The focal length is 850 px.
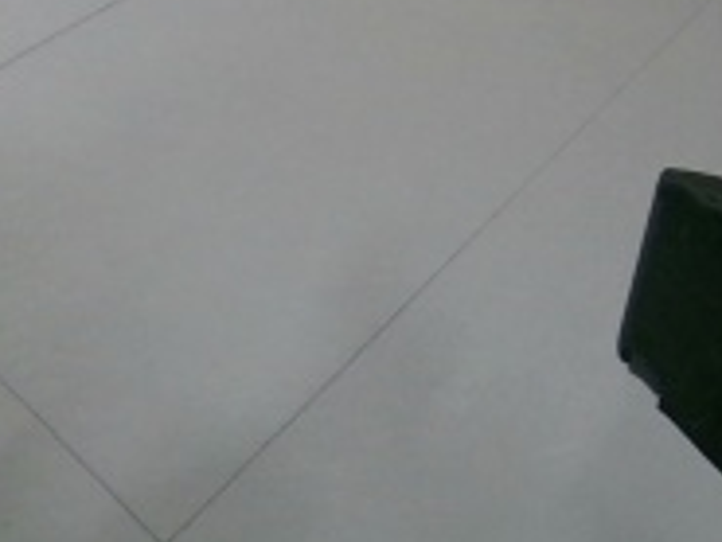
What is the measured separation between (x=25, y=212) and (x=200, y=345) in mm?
41

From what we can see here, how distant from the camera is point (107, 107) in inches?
6.38

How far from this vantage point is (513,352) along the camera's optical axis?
154mm

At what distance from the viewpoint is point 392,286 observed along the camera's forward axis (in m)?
0.155

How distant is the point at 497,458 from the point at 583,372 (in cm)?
2.5

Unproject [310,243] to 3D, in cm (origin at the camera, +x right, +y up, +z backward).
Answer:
(-1.0, 0.5, -15.6)

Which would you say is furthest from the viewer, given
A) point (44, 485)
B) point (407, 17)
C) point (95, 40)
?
point (407, 17)

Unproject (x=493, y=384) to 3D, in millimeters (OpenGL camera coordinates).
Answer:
(21, -19, -149)

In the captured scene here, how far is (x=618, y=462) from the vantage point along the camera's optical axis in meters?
0.147

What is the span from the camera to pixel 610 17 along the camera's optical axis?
0.218 metres

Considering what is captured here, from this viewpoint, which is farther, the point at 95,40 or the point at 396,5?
the point at 396,5

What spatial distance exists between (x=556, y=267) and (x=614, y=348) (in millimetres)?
18

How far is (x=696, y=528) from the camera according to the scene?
5.66 inches

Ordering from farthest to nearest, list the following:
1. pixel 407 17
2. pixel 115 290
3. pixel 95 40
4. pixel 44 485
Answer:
pixel 407 17, pixel 95 40, pixel 115 290, pixel 44 485

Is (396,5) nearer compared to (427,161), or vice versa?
(427,161)

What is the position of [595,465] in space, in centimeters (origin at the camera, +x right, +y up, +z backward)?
(3.6, -3.1, -14.5)

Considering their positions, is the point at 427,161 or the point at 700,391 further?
the point at 427,161

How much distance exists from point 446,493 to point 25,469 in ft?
0.211

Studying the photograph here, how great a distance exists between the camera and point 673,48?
217 millimetres

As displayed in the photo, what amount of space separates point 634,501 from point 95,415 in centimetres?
8.6

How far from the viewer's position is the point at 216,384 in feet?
0.442

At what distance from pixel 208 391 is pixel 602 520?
64 millimetres

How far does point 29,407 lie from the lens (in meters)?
0.123
